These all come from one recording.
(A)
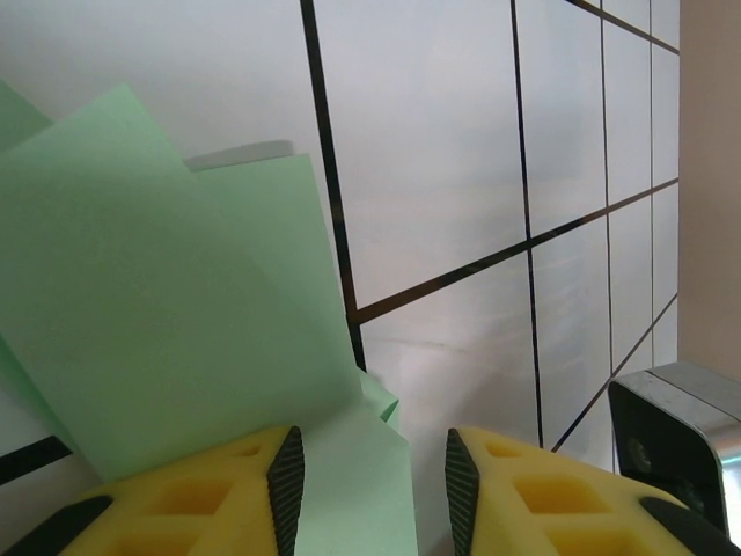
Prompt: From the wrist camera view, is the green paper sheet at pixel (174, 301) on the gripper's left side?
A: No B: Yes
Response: B

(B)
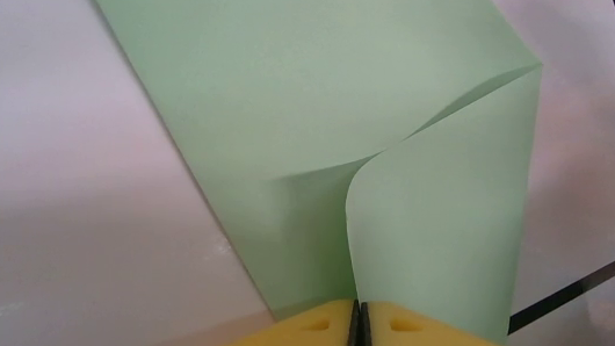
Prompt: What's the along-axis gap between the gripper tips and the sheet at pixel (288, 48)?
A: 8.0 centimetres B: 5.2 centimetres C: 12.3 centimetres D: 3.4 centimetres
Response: D

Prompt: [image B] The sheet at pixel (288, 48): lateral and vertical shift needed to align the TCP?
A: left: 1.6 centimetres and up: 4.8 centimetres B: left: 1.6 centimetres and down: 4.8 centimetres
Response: A

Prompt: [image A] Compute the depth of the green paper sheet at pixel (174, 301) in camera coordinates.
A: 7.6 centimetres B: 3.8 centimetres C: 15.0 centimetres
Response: A

